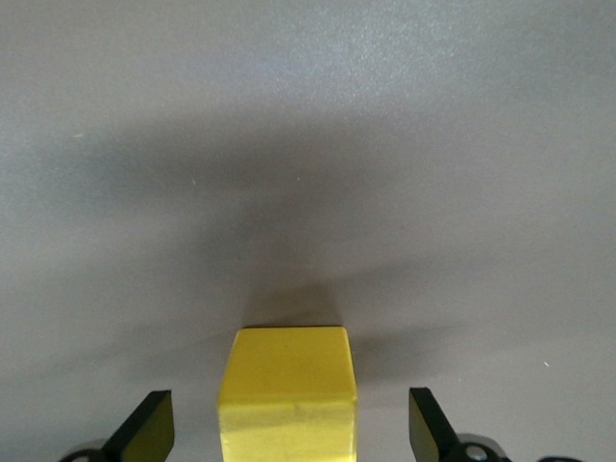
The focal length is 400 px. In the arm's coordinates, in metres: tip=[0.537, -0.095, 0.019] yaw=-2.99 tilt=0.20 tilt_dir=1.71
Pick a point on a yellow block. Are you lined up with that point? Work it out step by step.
Yellow block: at (288, 409)
Spot straight below the gripper: (291, 396)
Gap right in the picture: about 0.000 m
Gap up in the picture: about 0.012 m (measured parallel to the ground, though from here the point appears below the landing spot)
Picture right, in the arm's axes = (cos(yaw), sin(yaw)) = (cos(-2.99), sin(-2.99)) = (-0.989, -0.151)
Picture up, in the arm's axes = (-sin(yaw), cos(yaw)) = (0.151, -0.989)
Move = gap right * picture right + gap up * picture up = 0.000 * (-0.989, -0.151) + 0.012 * (0.151, -0.989) = (0.002, -0.012) m
Goal = tip + move = (0.537, -0.095) + (0.002, -0.012) = (0.539, -0.107) m
Length of the move = sqrt(0.002^2 + (-0.012)^2) = 0.012 m
Lined up (within 0.02 m)? 0.012 < 0.02, so yes
